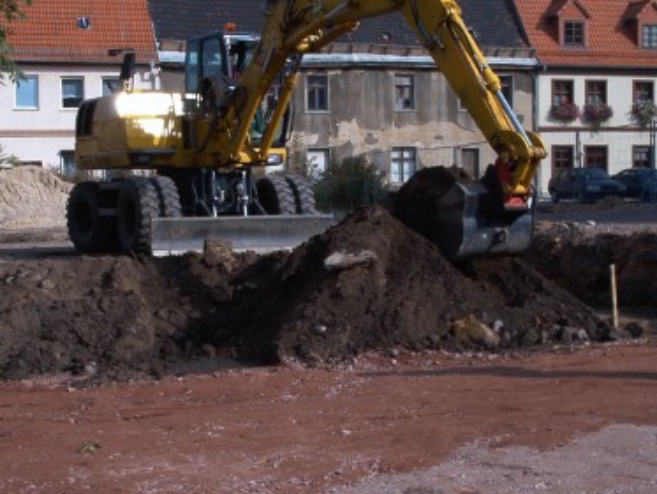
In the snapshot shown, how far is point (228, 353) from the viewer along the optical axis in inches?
500

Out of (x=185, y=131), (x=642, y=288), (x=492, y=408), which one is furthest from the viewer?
(x=185, y=131)

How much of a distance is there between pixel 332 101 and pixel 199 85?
104 ft

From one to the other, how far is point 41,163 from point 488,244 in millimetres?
37579

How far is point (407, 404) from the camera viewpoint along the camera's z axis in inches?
382

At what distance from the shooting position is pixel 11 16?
609 inches

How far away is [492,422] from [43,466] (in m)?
3.04

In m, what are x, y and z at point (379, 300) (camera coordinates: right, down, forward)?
(0.50, 0.52, 12.73)

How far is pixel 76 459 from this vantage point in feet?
26.8

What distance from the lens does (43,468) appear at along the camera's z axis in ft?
26.3

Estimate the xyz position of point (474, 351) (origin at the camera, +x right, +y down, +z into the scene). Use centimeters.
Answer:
(138, 100, 1243)

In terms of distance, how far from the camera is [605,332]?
13133mm

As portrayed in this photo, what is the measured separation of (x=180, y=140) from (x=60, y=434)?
1056 centimetres

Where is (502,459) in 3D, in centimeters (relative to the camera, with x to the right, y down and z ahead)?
(105, 128, 792)

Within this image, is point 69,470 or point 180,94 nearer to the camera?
point 69,470

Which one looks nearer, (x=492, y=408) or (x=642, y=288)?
(x=492, y=408)

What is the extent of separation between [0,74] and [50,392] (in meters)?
5.70

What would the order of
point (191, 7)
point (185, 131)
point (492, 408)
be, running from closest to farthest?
1. point (492, 408)
2. point (185, 131)
3. point (191, 7)

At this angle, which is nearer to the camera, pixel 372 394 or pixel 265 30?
pixel 372 394

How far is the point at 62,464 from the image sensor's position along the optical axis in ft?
26.4

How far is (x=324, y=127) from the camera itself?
4989 centimetres

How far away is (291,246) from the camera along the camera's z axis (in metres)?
18.0

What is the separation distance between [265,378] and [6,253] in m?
12.4
